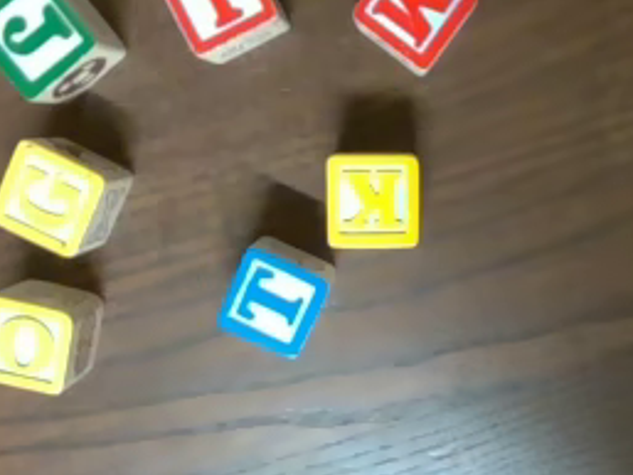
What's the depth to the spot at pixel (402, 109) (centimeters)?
29.0 cm
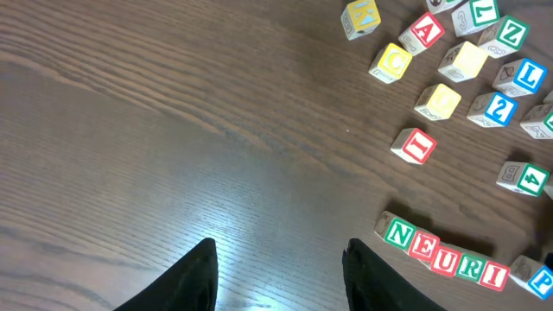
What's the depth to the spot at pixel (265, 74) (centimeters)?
32.9 cm
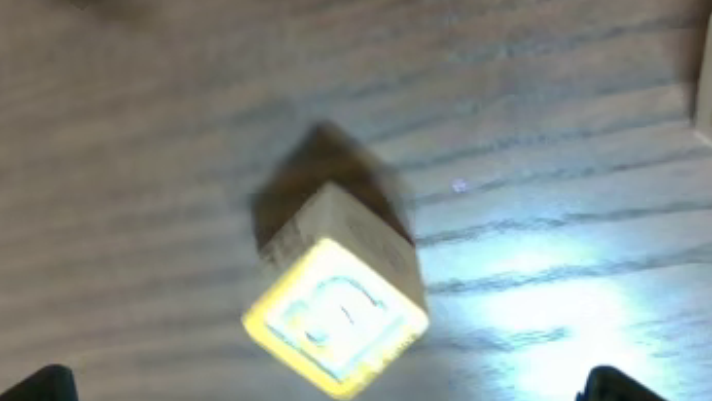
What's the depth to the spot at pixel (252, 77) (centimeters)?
15.4 cm
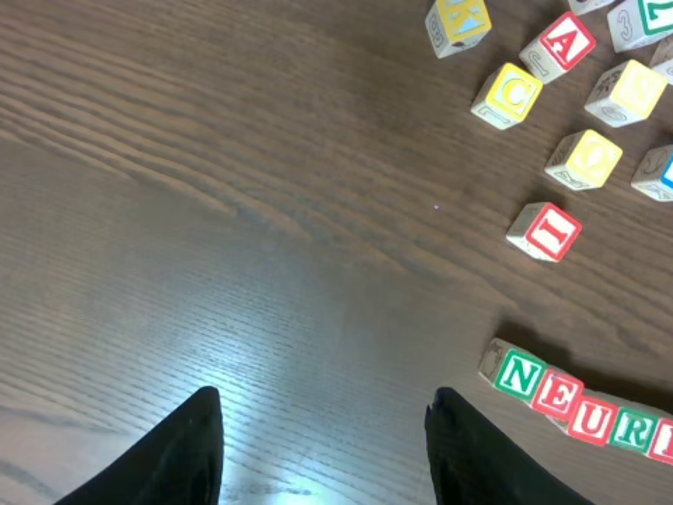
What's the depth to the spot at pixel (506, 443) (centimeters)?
7.0 cm
